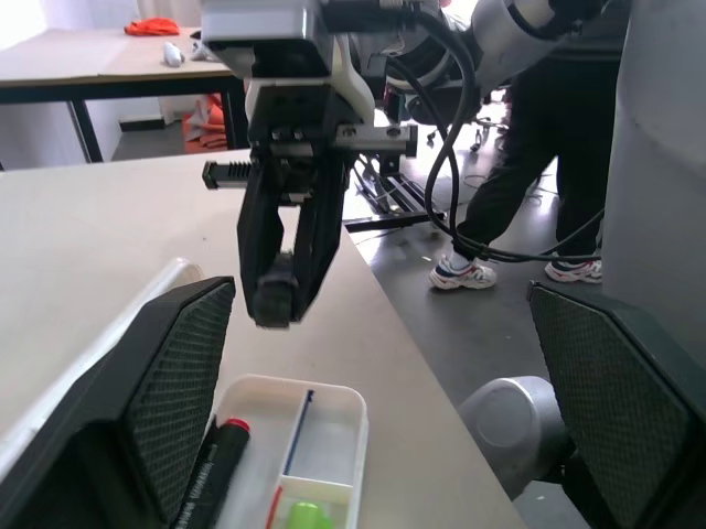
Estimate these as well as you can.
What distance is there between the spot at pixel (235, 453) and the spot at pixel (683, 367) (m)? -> About 0.207 metres.
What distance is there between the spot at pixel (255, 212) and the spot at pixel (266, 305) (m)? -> About 0.043 metres.
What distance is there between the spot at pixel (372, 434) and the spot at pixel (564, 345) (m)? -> About 0.181 metres.
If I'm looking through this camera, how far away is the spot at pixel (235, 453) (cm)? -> About 22.0 centimetres.
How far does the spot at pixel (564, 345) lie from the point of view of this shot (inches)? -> About 3.4 inches.
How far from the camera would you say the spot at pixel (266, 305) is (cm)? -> About 17.4 centimetres.
